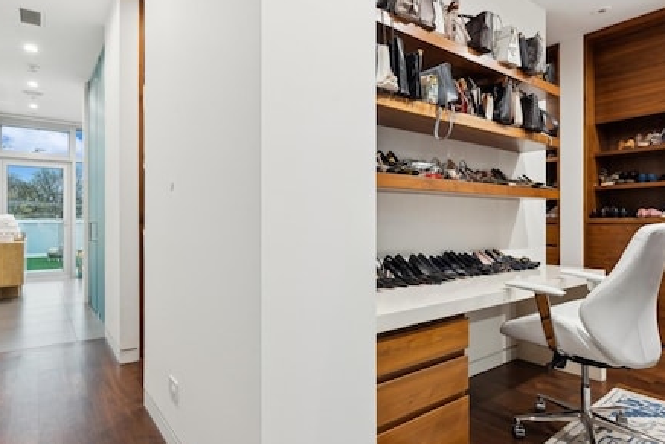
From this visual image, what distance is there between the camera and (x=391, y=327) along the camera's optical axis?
1517mm

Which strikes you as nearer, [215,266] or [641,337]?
[215,266]

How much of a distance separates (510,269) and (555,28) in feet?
9.30

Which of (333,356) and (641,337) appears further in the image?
(641,337)

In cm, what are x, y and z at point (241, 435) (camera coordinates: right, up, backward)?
(-29, -68, -127)

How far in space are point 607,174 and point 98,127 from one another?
5604 mm

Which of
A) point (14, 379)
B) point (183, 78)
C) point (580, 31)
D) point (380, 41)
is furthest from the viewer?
point (580, 31)

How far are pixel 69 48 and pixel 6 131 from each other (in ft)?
13.5

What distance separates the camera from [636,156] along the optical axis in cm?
437

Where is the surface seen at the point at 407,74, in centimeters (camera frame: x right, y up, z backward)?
(40, 79, -219)

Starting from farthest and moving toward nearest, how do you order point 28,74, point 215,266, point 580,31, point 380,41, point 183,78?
point 28,74 > point 580,31 > point 380,41 > point 183,78 > point 215,266

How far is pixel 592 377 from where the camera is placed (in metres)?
2.91

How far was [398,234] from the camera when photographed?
258 centimetres

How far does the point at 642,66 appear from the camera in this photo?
13.5ft

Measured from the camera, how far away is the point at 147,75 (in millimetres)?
2404

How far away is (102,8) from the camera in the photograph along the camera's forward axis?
11.9 ft

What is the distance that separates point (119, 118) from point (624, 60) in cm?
487

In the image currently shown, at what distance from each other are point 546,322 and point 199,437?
1.72 meters

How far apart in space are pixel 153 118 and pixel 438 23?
176 centimetres

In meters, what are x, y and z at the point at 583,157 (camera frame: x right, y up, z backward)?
(2.60, 0.66, -4.30)

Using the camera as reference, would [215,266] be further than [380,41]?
No

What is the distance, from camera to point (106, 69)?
3.76 meters

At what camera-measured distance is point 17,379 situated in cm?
278
